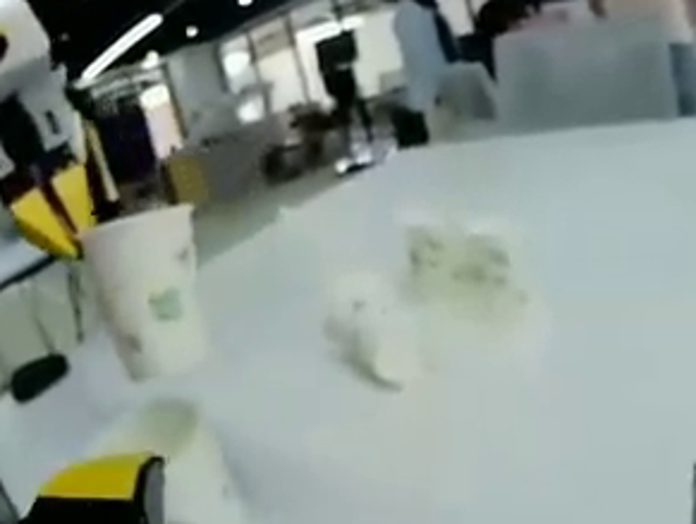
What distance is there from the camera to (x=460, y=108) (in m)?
2.374

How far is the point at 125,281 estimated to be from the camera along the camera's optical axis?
0.231m

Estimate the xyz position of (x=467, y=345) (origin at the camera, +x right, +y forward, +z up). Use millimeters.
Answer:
(96, 403, -69)

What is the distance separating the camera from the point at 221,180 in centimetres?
523.5

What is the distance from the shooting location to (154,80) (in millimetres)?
5367

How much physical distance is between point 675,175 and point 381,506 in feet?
2.010

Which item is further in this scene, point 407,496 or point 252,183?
point 252,183

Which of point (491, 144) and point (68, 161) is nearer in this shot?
point (68, 161)

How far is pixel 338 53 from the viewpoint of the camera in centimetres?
476.2

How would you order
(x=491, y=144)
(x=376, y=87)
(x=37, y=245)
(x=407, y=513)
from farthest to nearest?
(x=376, y=87), (x=491, y=144), (x=407, y=513), (x=37, y=245)

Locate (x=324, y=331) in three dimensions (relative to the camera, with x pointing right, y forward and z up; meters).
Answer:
(-0.024, 0.505, -0.069)

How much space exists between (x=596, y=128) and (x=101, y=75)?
603.9 cm

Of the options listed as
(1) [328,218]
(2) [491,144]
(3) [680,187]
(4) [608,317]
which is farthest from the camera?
(2) [491,144]

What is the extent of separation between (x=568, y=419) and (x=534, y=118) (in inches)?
39.30

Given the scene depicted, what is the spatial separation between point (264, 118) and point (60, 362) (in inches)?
199.22

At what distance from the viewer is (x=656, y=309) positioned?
1.157ft

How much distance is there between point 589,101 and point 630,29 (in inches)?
7.85

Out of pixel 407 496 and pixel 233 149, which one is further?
pixel 233 149

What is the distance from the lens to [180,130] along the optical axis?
5.507 metres

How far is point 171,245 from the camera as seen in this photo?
0.785ft

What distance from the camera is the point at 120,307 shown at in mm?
234

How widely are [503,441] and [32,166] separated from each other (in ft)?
1.051

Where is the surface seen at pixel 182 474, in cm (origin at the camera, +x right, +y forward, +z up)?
(-8.0, 21.6, -9.9)
